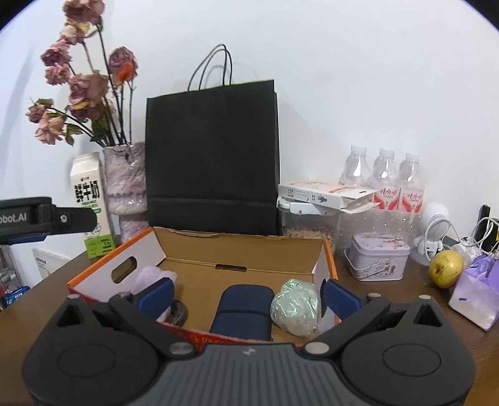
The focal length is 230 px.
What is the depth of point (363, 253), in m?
0.35
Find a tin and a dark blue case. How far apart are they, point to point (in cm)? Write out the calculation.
Tin: at (379, 261), depth ≈ 34.9 cm
Dark blue case: at (242, 308), depth ≈ 27.5 cm
Difference in the image plane ≈ 23.4 cm
Depth difference = 34.9 − 27.5 = 7.4 cm
Straight-line distance = √(difference in the image plane² + depth difference²) = √(23.4² + 7.4²) = 24.5 cm
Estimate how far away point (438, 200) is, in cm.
40.6
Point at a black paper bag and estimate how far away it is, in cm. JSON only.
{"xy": [212, 162], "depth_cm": 37.9}
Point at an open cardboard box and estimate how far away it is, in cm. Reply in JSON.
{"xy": [240, 250], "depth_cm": 40.5}
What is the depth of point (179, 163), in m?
0.39
